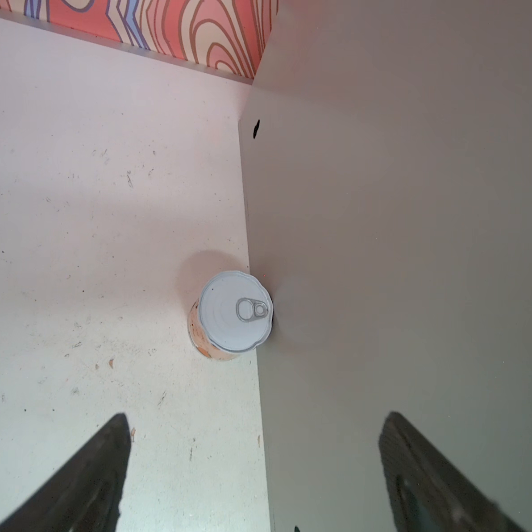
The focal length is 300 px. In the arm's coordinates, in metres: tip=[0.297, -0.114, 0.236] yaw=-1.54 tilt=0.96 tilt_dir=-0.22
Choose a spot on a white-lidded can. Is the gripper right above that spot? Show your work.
White-lidded can: at (231, 311)
Where the gripper would land: (170, 425)
Offset right in the picture ≈ 0.040 m
Offset up in the picture ≈ 0.090 m
Picture right, in the arm's axes = (cos(yaw), sin(yaw)) = (cos(-1.54), sin(-1.54)) = (0.031, -1.000)
Picture up, in the arm's axes = (-sin(yaw), cos(yaw)) = (1.000, 0.031)
Move = offset right * picture right + offset up * picture up = 0.040 * (0.031, -1.000) + 0.090 * (1.000, 0.031) = (0.091, -0.037) m
Goal = tip + move = (0.297, -0.114) + (0.091, -0.037) = (0.388, -0.151) m
Length of the move = sqrt(0.091^2 + (-0.037)^2) = 0.098 m
Lined up (within 0.02 m)? 0.098 >= 0.02, so no
